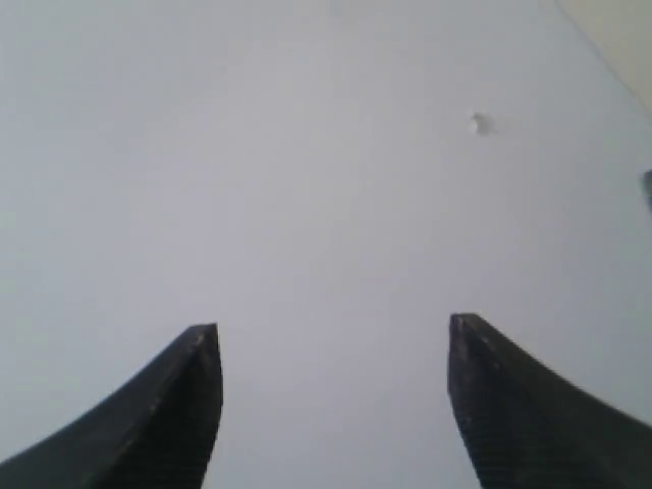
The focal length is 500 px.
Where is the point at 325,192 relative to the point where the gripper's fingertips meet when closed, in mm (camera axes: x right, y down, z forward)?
(-1, -58, 326)

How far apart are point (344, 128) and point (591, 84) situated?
23.7 cm

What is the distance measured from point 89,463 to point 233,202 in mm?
376

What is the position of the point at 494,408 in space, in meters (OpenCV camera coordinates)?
(0.032, 0.035, 0.095)

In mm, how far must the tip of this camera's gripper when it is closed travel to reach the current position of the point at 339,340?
356

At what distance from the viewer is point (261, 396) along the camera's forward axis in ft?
1.515

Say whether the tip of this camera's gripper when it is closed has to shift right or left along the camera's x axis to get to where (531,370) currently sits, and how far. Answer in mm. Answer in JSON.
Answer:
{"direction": "right", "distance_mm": 36}

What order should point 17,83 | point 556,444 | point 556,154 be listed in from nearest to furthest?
point 556,444 → point 17,83 → point 556,154

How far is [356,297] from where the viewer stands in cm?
46.4

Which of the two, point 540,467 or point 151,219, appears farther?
point 151,219

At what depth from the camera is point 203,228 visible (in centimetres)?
43.3

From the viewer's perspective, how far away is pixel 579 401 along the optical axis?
0.265ft

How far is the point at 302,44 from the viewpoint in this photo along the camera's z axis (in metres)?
0.423

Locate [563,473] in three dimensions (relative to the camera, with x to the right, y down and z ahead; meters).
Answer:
(0.033, 0.035, 0.070)

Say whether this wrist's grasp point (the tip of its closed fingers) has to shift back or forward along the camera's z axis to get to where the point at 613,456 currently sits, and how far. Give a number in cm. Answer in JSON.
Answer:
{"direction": "back", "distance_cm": 5.5}

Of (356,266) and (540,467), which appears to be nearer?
(540,467)

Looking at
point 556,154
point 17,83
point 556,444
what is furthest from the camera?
point 556,154

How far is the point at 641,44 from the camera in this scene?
41.8 cm

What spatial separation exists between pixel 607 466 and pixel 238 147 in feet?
1.287

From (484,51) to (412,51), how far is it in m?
0.067

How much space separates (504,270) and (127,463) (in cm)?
45.7

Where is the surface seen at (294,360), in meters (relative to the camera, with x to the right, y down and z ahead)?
(-0.027, 0.127, 0.462)

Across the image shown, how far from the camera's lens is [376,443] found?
0.482 m

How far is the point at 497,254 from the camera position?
480 mm

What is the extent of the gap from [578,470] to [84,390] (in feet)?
1.457

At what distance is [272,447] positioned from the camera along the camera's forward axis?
0.465m

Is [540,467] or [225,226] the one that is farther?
[225,226]
